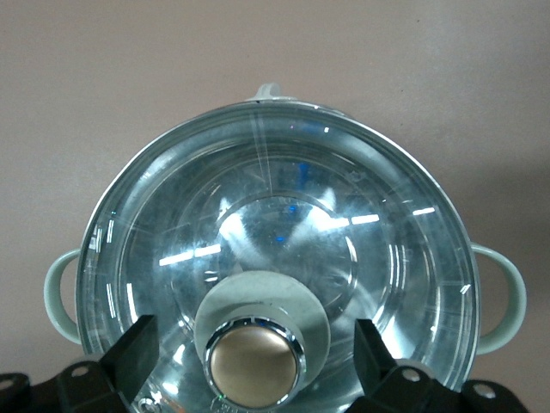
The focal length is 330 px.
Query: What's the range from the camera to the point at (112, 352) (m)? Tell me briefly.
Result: The range from the camera to the point at (112, 352) is 0.117 m.
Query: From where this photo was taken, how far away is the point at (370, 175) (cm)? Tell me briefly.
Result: The distance between the lens and the point at (370, 175) is 21.3 cm.
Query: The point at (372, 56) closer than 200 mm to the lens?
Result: no
